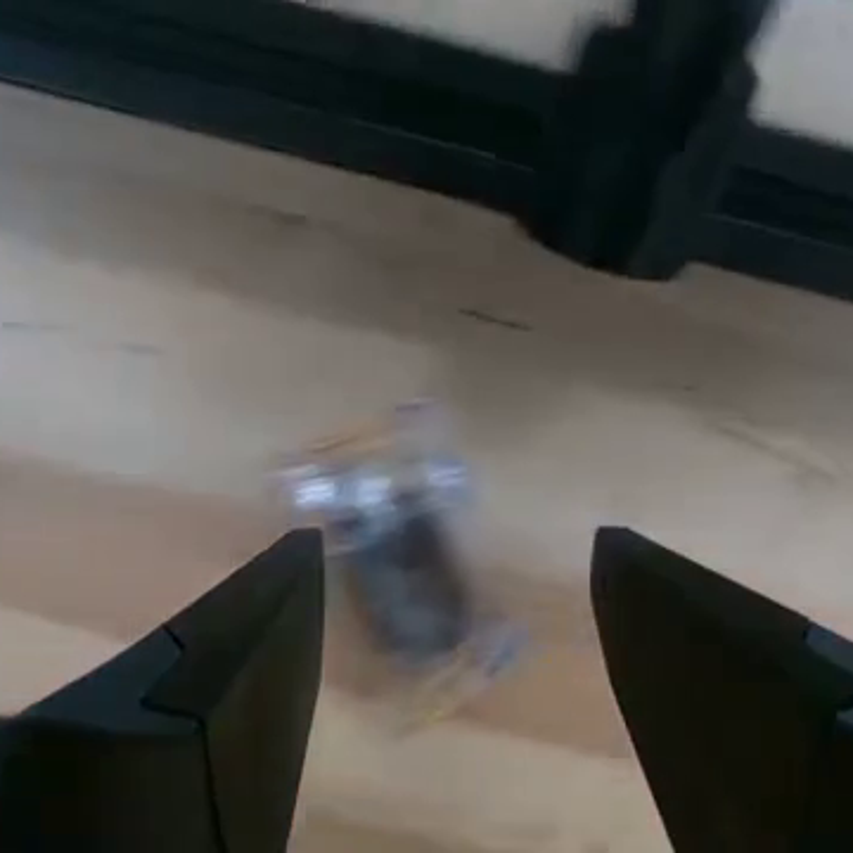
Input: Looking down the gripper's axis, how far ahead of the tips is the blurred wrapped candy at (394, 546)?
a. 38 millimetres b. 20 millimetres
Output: a. 38 millimetres
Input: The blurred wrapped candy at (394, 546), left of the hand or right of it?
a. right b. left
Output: b. left
